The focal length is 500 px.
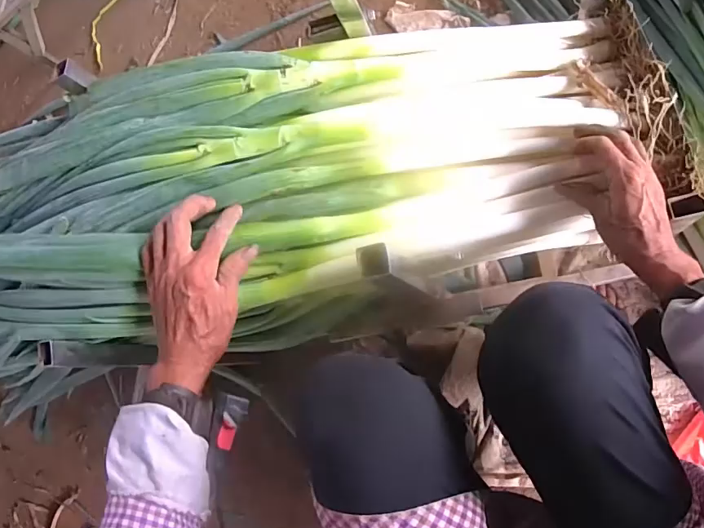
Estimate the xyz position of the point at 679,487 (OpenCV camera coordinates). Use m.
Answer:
(0.234, 0.166, 0.284)

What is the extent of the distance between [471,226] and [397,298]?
0.182 meters

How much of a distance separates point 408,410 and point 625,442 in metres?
0.146

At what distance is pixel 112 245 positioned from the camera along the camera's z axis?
0.444m

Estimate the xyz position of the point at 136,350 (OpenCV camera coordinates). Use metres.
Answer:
(-0.261, 0.096, 0.553)

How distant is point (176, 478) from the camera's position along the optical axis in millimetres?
345

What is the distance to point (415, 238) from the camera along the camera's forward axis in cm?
46.3

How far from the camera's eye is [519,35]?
1.604 ft

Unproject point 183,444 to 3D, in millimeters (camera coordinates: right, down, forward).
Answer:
(-134, 133, 352)

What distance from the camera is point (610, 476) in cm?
27.6

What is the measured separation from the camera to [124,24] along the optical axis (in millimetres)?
1174

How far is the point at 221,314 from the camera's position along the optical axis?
0.423 meters

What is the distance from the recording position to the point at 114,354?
55.0 centimetres

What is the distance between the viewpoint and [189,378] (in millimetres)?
405
